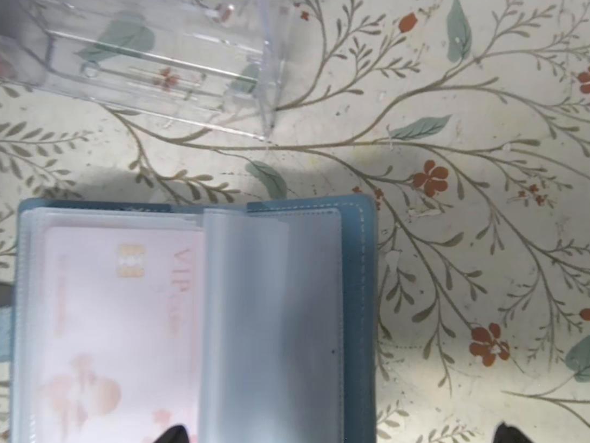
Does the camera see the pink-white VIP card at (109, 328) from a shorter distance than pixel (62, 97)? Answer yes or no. Yes.
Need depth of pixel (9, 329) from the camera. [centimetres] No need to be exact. 16
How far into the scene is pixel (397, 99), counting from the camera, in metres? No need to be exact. 0.17
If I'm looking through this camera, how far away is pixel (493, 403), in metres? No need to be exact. 0.15
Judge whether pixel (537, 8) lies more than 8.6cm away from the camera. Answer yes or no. Yes.
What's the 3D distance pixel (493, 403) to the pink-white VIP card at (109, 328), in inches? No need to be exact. 6
